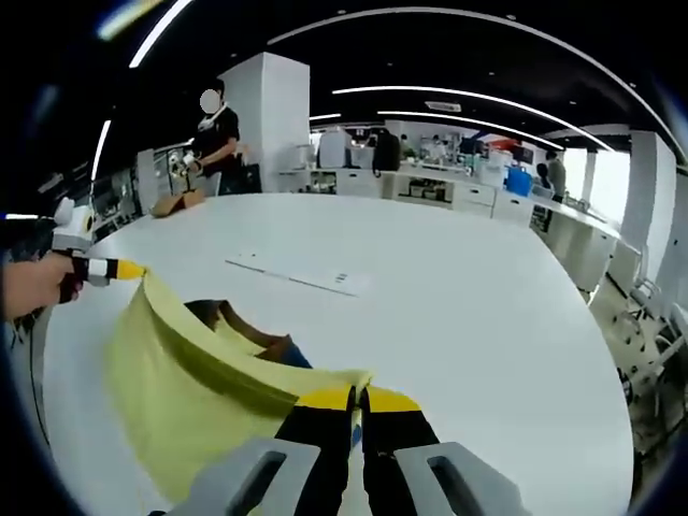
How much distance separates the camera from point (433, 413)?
16.6 cm.
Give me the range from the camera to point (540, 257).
44.3 cm.
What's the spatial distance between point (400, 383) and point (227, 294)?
28.1 cm.
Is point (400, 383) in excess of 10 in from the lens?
No.
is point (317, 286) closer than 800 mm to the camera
Yes.
